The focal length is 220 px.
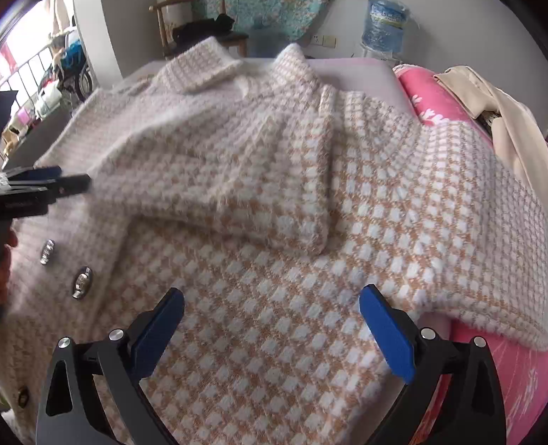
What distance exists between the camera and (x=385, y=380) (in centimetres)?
7.3

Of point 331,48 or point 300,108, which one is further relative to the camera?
point 331,48

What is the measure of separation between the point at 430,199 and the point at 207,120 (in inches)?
7.58

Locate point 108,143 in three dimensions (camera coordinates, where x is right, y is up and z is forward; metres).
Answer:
(-0.183, 0.090, 0.178)

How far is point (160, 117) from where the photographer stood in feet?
0.618

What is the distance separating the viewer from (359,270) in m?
0.111

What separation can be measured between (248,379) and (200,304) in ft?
0.158

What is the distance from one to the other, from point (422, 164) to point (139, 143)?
243 millimetres

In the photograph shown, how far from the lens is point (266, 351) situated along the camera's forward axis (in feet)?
0.310

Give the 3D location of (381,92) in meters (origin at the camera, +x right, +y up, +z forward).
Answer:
(0.143, 0.173, 0.224)

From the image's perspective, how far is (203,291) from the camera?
0.370ft

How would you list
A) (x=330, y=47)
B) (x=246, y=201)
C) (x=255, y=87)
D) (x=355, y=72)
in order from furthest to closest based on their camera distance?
(x=330, y=47), (x=355, y=72), (x=255, y=87), (x=246, y=201)

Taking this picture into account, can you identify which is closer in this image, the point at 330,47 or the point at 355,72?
the point at 355,72

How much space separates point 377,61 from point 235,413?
0.491 meters

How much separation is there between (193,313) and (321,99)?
0.719 feet

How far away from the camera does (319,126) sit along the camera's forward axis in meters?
0.165

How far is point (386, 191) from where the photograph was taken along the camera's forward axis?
12.8 cm

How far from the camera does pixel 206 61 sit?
24.8cm

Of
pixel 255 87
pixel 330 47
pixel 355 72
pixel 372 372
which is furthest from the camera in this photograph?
pixel 330 47

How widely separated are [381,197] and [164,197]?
0.145 m

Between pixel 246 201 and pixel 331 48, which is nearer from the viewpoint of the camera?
pixel 246 201

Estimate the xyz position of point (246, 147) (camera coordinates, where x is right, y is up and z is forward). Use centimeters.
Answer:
(-2.1, 5.8, 16.0)

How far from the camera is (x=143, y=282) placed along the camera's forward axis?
111 mm
